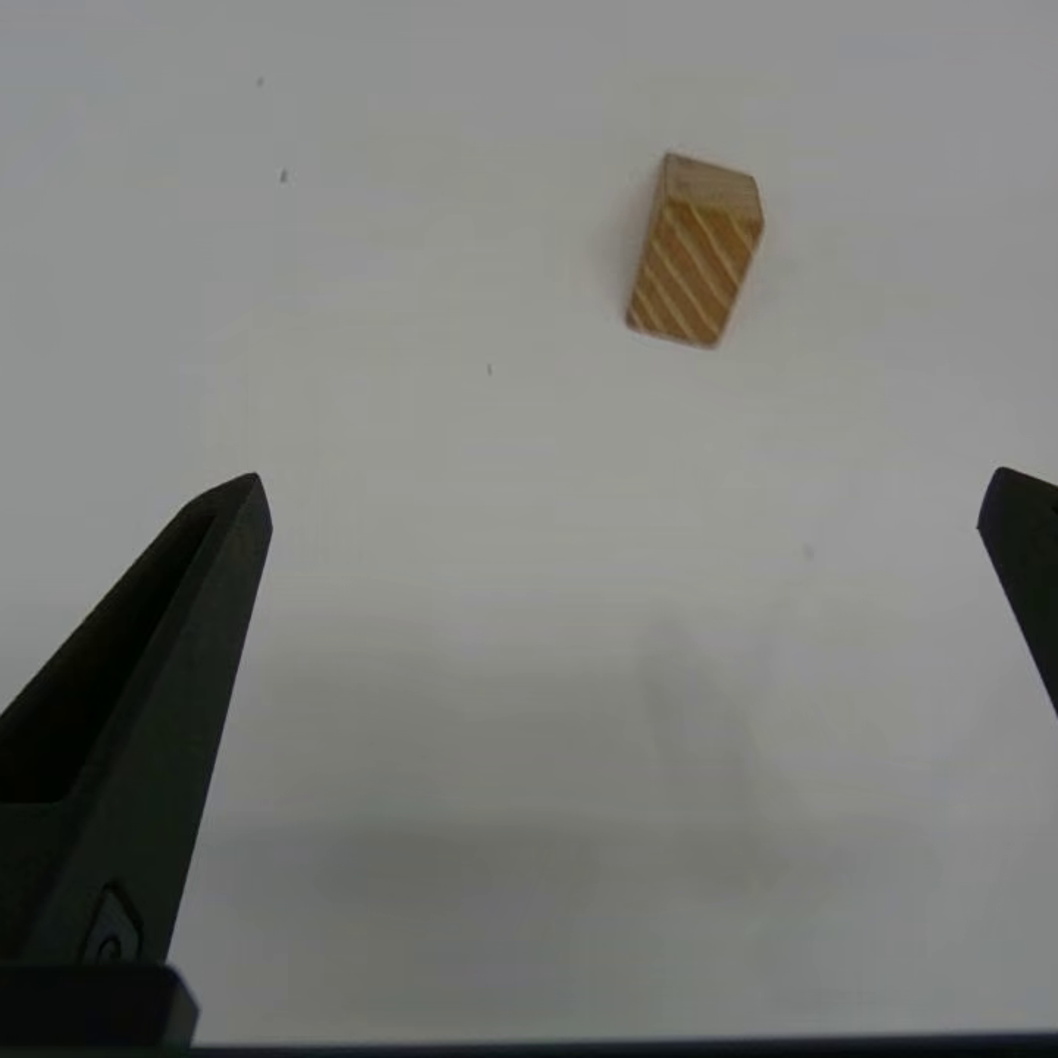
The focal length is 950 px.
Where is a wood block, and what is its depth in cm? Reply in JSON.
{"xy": [709, 210], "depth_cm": 21.9}
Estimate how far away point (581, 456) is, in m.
0.238
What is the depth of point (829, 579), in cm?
24.4
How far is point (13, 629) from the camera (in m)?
0.221
